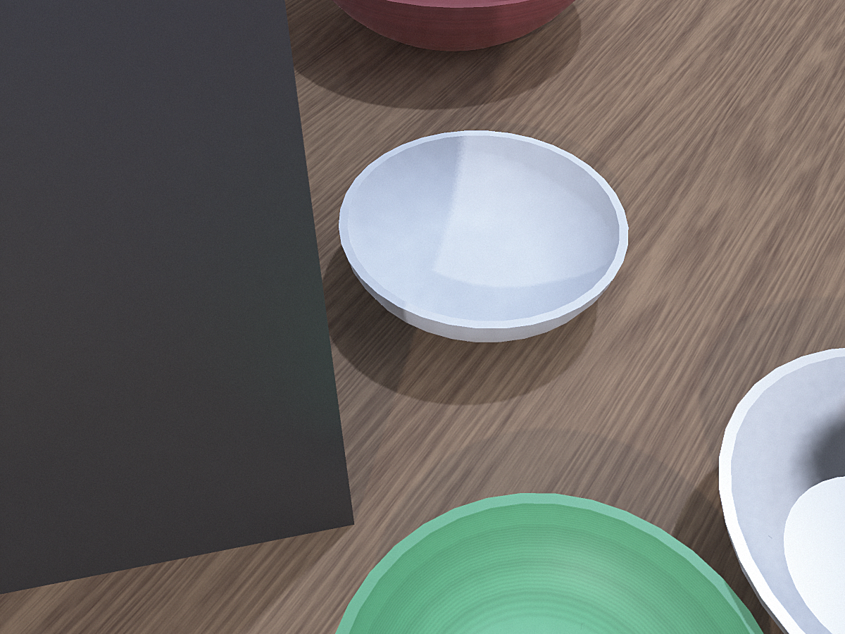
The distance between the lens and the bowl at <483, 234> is 0.31 m.
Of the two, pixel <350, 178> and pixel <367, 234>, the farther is pixel <350, 178>.
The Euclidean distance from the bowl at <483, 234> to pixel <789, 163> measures 0.14 m.
